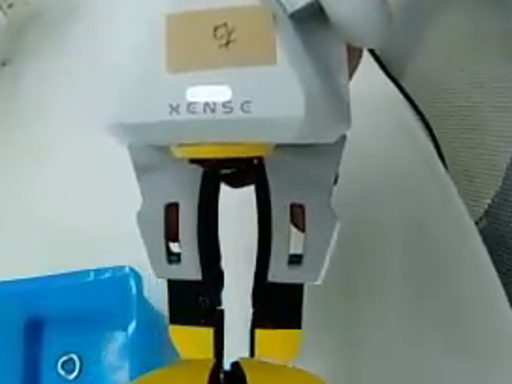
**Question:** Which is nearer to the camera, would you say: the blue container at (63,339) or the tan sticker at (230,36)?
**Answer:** Pretty sure it's the tan sticker.

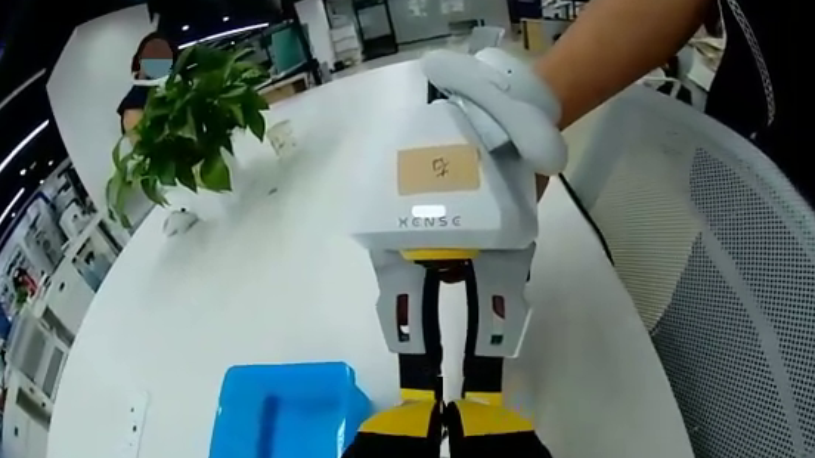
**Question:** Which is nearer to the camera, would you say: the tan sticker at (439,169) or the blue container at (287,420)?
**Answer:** Pretty sure it's the tan sticker.

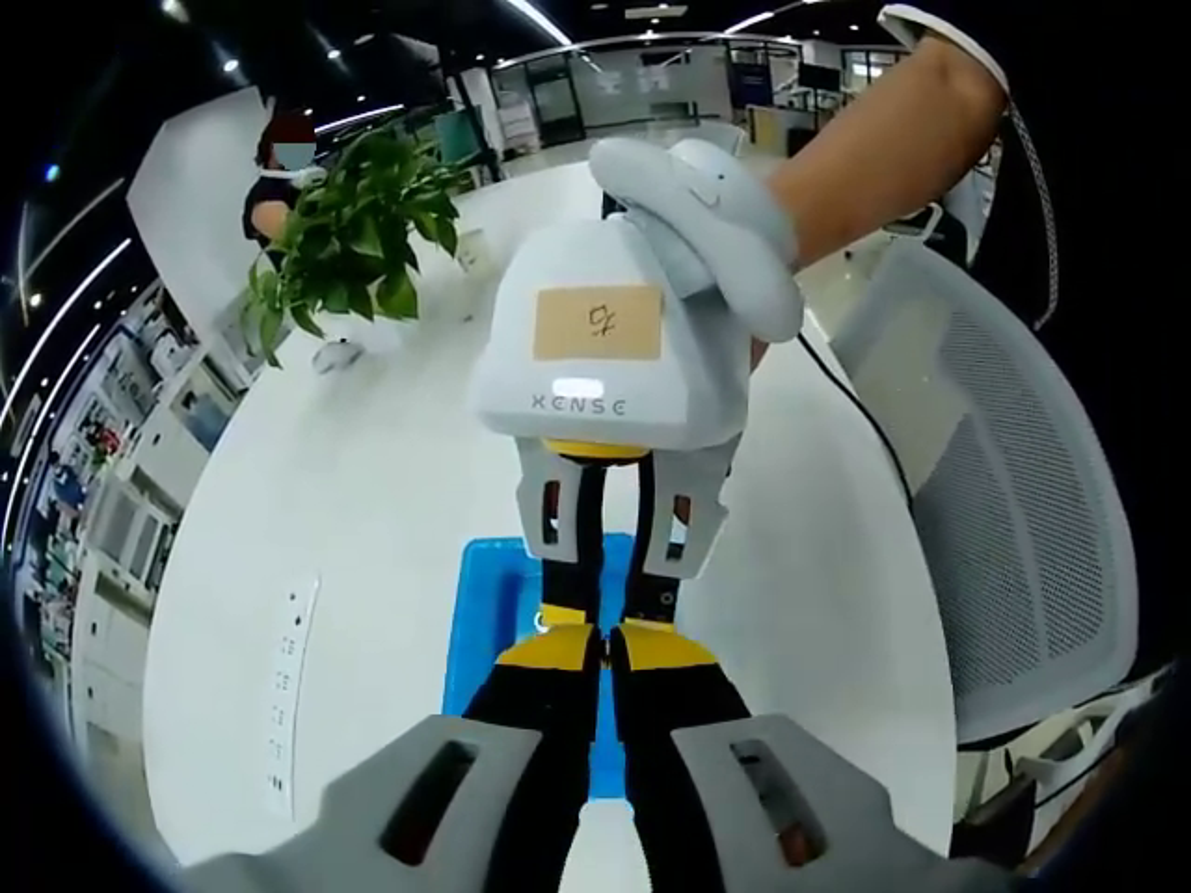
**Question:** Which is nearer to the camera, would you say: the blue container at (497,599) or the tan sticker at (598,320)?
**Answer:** Pretty sure it's the tan sticker.

